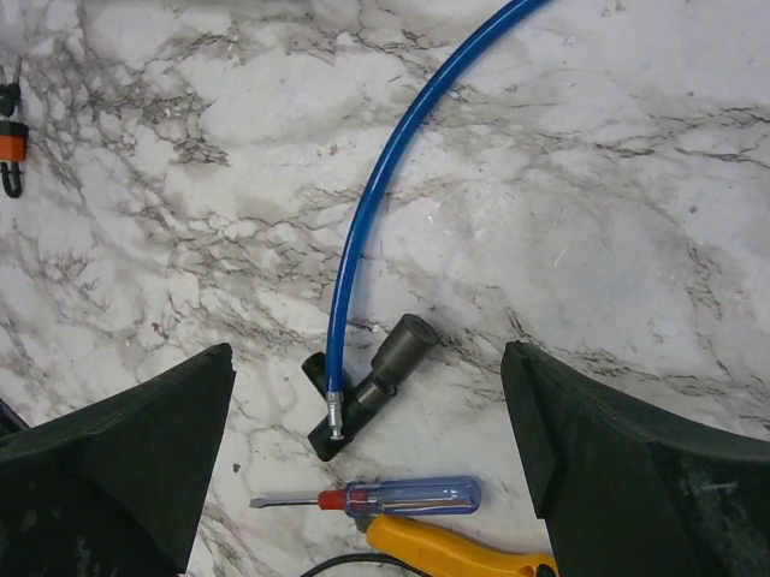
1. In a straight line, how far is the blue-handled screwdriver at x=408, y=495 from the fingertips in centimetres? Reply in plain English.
Straight-line range from the fingertips to the blue-handled screwdriver at x=408, y=495: 20.2 centimetres.
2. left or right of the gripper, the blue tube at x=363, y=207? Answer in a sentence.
To reach the blue tube at x=363, y=207, the hand has to go left.
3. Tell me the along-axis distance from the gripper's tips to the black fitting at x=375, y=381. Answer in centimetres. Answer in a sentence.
The fingertips would draw level with the black fitting at x=375, y=381 after a forward move of 7.7 centimetres.
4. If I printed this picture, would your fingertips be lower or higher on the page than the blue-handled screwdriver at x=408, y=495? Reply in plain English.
In the picture, the fingertips appear higher than the blue-handled screwdriver at x=408, y=495.
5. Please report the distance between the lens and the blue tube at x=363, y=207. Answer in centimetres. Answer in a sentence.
Seen from the camera, the blue tube at x=363, y=207 lies at a depth of 32.3 centimetres.
